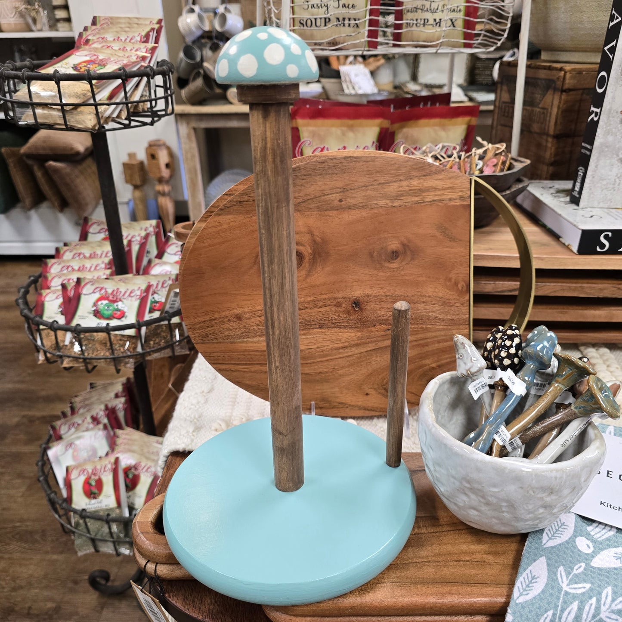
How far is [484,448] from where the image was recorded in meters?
0.41

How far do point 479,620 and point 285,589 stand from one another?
0.49 feet

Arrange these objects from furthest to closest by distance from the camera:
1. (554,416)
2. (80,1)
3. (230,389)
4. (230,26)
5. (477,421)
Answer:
(80,1), (230,26), (230,389), (477,421), (554,416)

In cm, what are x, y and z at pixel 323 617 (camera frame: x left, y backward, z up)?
(-1, -40, -22)

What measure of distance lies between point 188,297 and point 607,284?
54 cm

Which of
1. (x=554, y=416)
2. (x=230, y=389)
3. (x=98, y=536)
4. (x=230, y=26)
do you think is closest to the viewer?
(x=554, y=416)

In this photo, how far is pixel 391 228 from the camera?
22.2 inches

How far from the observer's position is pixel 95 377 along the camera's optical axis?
5.57 ft

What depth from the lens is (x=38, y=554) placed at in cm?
108

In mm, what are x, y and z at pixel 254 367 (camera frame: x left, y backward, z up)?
(62, -589, -61)

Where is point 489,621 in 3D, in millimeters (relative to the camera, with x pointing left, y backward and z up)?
(-130, -397, -227)

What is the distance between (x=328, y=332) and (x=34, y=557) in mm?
882

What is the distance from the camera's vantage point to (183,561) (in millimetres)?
397

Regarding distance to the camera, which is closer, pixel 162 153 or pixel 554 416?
pixel 554 416

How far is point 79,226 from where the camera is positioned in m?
2.38

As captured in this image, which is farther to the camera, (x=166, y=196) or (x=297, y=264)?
(x=166, y=196)

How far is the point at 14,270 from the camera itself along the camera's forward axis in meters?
2.38

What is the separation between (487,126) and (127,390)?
155 cm

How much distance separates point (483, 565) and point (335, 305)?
278 mm

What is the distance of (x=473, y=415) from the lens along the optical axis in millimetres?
497

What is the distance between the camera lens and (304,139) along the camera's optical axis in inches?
31.2

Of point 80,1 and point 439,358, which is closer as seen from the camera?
point 439,358

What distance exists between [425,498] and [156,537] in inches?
9.1
